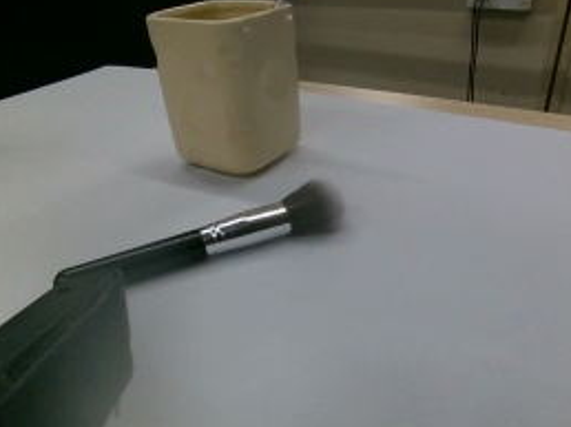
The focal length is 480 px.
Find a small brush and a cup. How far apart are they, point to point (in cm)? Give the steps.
Small brush: at (304, 215), depth ~ 28.3 cm
Cup: at (222, 38), depth ~ 29.7 cm
Offset across the image ~ 12.2 cm
Depth offset = 29.7 - 28.3 = 1.4 cm
Distance = sqrt(offset across the image**2 + depth offset**2) = sqrt(12.2**2 + 1.4**2) = 12.3 cm
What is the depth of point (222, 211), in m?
0.320
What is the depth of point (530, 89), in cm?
140.7
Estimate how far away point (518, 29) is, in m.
1.337
